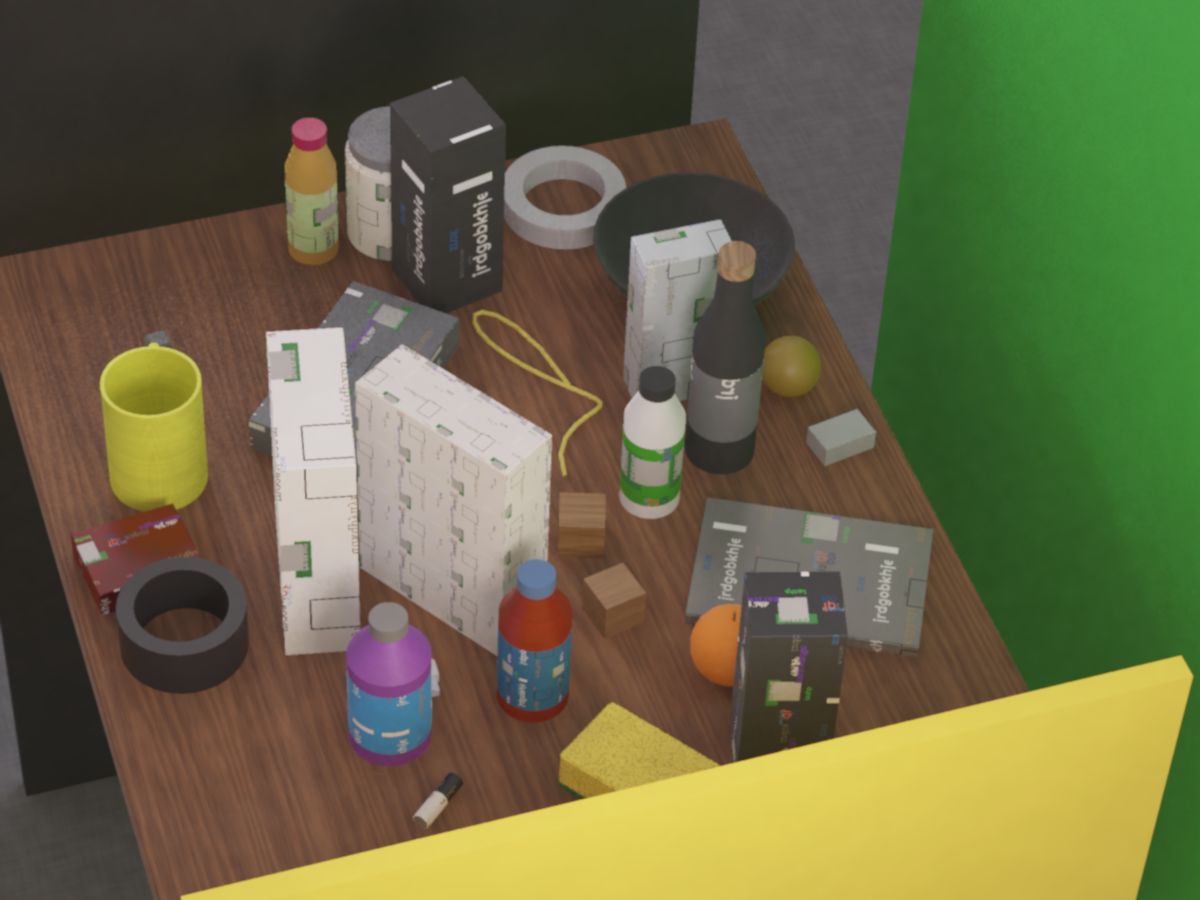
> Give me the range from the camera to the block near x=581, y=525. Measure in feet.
around 9.1 feet
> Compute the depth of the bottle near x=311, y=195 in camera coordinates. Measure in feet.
around 9.8 feet
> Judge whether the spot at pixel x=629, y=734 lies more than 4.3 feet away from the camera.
yes
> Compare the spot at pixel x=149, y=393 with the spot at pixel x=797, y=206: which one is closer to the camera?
the spot at pixel x=149, y=393
